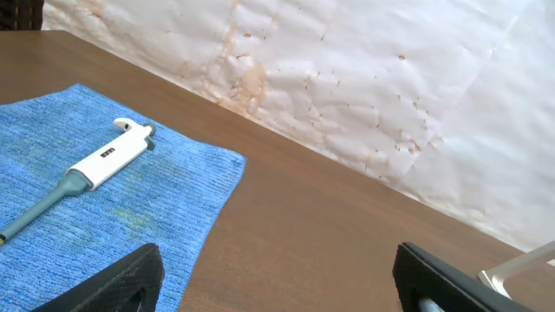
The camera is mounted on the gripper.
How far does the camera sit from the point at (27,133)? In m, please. Around 0.318 m
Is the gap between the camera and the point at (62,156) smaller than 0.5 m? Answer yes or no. Yes
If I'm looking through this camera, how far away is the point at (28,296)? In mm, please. Around 199 mm
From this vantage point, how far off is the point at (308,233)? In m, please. Around 0.385 m
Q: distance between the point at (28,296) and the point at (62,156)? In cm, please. Around 16.3 cm
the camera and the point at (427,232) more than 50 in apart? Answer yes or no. No
